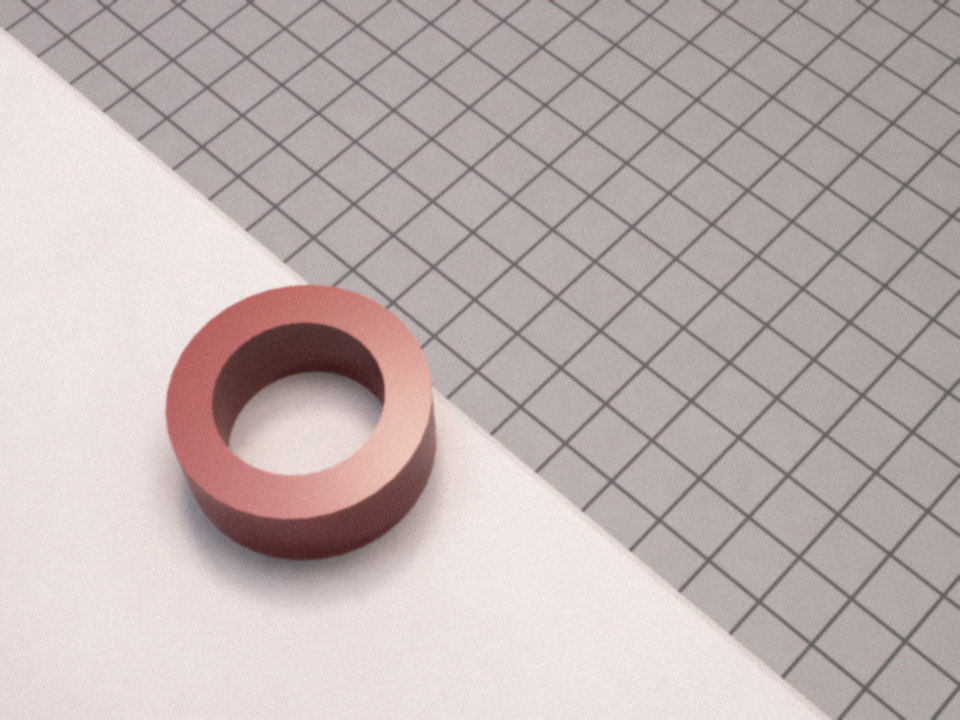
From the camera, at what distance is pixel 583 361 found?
4.087 feet

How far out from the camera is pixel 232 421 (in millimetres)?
296

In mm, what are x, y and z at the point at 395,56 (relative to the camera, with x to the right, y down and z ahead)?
(-79, -284, 1415)

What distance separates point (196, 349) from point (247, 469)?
0.028 m

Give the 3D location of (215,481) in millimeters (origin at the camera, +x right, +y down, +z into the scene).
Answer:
(-47, 22, 270)

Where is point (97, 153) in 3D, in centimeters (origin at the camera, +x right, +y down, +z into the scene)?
(-8.4, -4.5, 33.2)

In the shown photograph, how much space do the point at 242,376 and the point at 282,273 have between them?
32mm

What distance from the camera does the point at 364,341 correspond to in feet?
0.931

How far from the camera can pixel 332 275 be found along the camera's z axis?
1.294m

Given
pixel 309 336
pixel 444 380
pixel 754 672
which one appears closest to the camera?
pixel 754 672

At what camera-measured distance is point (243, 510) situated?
0.267 m

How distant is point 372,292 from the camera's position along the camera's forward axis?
1284 millimetres

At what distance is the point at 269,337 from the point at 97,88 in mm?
1185

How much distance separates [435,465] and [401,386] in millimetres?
21

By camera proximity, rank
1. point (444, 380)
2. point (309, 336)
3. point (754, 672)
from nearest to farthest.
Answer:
point (754, 672)
point (309, 336)
point (444, 380)

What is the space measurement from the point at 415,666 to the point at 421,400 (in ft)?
0.157

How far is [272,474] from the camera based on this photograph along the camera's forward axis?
270 millimetres

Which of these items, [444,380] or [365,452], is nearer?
[365,452]

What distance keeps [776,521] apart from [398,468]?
3.079 ft

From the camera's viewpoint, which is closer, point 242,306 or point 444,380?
point 242,306

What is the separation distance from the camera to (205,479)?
27.0 cm

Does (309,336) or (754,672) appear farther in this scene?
(309,336)

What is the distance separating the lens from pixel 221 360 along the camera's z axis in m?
0.282
